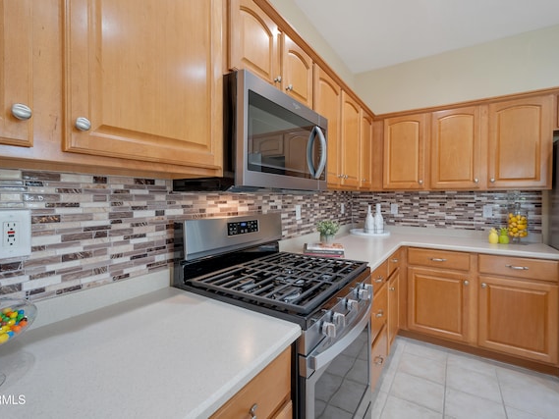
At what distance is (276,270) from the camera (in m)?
1.35

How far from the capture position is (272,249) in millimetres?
1706

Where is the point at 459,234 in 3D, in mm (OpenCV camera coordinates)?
(1747, 239, 2813)

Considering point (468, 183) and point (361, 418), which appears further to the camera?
point (468, 183)

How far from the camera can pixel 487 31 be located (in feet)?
8.35

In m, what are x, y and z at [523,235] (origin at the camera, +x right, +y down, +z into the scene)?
(2.00, 0.21, 2.40)

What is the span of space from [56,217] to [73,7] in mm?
584

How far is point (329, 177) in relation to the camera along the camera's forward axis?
187cm

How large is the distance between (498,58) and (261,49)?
2.63m

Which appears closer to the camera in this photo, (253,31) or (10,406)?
(10,406)

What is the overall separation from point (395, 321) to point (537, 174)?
1.61m

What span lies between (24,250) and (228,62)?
91 centimetres

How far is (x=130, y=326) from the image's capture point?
827mm

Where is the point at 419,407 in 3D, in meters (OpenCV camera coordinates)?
(0.85, 1.20, 1.74)

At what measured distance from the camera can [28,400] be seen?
0.51 m

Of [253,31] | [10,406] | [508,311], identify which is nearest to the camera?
[10,406]

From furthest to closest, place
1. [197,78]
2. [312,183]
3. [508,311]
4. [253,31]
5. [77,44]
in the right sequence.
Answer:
[508,311]
[312,183]
[253,31]
[197,78]
[77,44]

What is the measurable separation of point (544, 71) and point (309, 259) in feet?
8.97

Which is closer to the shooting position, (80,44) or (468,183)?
(80,44)

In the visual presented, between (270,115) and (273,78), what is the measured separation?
271mm

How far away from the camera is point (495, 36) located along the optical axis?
263 centimetres

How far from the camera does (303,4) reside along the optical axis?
217 centimetres

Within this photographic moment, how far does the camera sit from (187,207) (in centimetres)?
128
